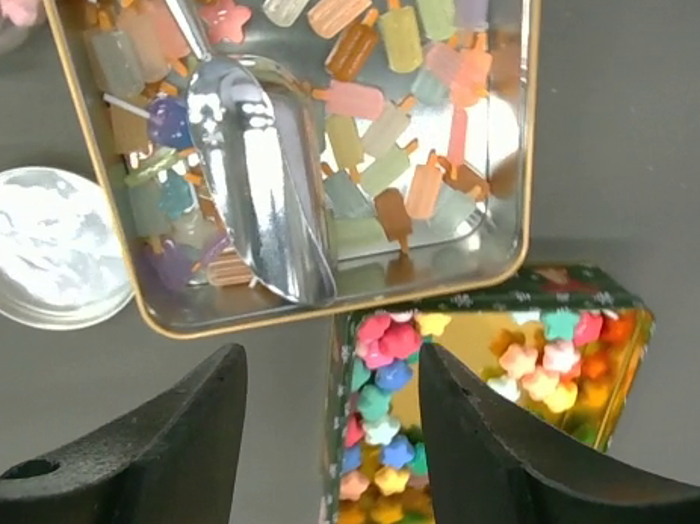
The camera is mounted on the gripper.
tool tip to the square gold-rimmed metal tin at x=484, y=251: 18.2 cm
the silver scoop side relative to gripper (left/right): left
the silver scoop forward offset from the fingertips along the approach axis: 12.4 cm
